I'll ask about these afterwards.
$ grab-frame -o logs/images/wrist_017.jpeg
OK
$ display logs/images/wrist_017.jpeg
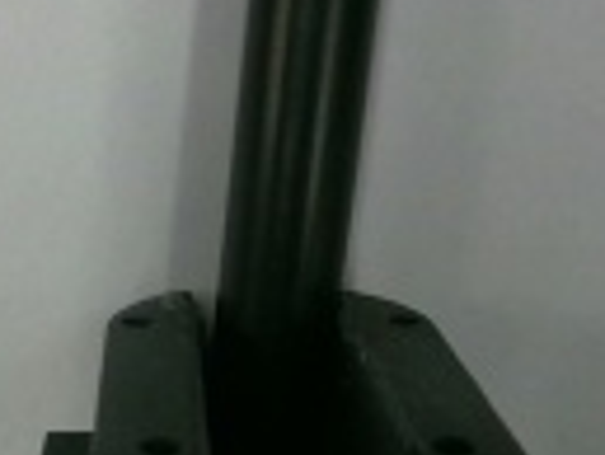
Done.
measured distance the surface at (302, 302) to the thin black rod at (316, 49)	2.1 centimeters
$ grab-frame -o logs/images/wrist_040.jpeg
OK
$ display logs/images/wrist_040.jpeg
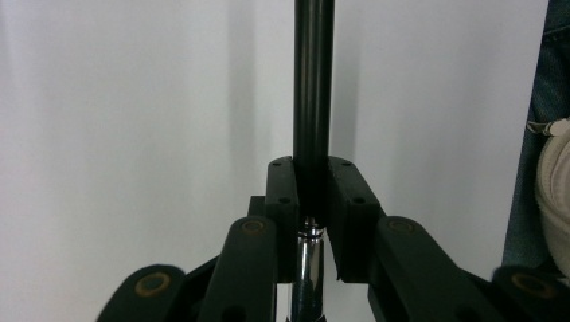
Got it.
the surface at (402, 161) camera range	15.7 centimeters
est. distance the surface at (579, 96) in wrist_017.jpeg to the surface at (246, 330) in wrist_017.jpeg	4.3 centimeters
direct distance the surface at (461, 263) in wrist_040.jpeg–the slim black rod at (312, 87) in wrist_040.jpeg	15.1 centimeters
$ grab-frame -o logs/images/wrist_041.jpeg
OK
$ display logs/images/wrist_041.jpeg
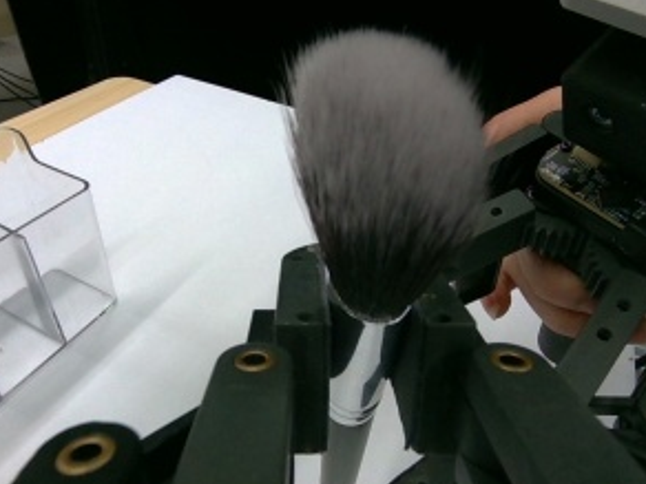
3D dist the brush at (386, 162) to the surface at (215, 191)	35.2 centimeters
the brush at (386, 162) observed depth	6.3 centimeters
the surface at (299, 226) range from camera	37.3 centimeters
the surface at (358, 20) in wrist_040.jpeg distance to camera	14.5 centimeters
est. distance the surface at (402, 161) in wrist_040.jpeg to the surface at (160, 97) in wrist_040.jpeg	13.5 centimeters
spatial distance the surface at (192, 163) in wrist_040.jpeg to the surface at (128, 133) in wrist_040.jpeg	3.9 centimeters
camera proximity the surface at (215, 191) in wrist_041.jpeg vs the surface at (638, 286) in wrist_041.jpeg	The surface at (638, 286) in wrist_041.jpeg
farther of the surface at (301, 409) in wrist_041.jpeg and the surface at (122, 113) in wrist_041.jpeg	The surface at (122, 113) in wrist_041.jpeg
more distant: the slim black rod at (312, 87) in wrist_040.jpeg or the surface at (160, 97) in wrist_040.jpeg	The surface at (160, 97) in wrist_040.jpeg
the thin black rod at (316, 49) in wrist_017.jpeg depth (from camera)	8.2 centimeters
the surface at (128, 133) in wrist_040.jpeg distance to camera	16.1 centimeters
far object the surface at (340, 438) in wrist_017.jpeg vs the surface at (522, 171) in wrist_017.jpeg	The surface at (522, 171) in wrist_017.jpeg
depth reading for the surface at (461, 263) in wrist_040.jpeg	16.6 centimeters
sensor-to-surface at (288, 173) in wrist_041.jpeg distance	42.9 centimeters
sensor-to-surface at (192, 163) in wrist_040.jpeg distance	16.2 centimeters
